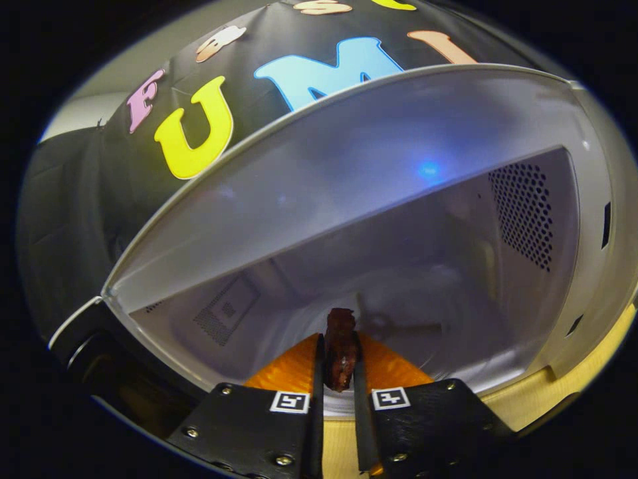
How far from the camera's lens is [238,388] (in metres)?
0.064

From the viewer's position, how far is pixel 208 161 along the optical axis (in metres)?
0.473

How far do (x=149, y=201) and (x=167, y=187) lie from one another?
10.1cm

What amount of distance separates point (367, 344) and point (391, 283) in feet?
0.487

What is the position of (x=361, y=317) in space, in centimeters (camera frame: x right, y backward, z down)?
(4.7, -22.5, 9.9)

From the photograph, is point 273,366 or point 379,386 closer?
point 379,386

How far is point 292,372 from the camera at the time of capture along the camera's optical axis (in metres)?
0.088

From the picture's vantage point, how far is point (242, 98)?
1.326 ft

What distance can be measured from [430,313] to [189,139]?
0.681 m

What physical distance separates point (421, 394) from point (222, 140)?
596 mm

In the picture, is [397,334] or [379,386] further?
[397,334]

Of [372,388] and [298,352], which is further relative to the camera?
[298,352]

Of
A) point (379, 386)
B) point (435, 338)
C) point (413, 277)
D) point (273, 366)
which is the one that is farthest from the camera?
point (413, 277)

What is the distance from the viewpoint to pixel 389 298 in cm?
23.2

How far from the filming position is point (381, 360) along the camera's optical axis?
0.314ft

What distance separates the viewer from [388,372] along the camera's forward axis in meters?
0.083

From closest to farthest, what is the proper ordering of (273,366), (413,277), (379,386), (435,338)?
(379,386) → (273,366) → (435,338) → (413,277)

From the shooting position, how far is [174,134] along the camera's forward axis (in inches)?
18.22

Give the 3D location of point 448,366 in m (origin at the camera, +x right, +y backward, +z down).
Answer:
(0.099, -0.118, 0.113)

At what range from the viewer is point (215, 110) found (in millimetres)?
425

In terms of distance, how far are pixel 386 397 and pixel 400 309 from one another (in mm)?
166

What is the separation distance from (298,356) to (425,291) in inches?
6.67

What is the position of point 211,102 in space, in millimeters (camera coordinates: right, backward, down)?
(-297, -419, -424)
